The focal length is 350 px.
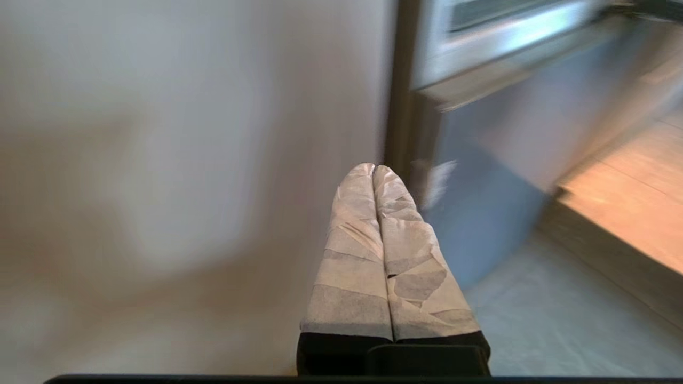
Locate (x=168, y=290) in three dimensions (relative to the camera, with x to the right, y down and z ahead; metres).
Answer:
(-0.213, 0.114, 0.422)

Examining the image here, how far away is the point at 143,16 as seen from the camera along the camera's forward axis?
250 millimetres

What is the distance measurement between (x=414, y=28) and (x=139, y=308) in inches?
18.67

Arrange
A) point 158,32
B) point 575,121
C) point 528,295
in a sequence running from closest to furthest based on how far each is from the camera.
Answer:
point 158,32 → point 575,121 → point 528,295

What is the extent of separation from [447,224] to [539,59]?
0.317m

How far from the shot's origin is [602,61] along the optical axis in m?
0.636

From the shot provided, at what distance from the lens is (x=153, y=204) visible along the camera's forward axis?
0.344 metres

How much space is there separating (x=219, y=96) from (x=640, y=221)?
5.208 feet

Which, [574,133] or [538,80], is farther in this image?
[574,133]

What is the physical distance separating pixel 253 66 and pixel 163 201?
6.38 inches

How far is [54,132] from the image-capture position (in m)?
0.257

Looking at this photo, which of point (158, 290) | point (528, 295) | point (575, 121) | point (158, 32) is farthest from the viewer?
point (528, 295)

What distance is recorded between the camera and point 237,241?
1.471 ft

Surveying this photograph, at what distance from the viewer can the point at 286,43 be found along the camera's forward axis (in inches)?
13.17

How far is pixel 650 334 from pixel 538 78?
3.231 ft

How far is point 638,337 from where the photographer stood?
3.314 ft

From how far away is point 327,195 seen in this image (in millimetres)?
519

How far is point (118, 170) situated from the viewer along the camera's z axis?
302 millimetres

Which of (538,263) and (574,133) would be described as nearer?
(574,133)

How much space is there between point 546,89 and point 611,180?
3.909 ft

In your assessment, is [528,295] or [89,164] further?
[528,295]

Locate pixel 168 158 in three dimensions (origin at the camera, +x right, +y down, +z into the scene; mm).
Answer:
(-164, -37, 325)

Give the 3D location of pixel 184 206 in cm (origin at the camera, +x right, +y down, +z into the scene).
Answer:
(-16.7, 1.0, 36.7)
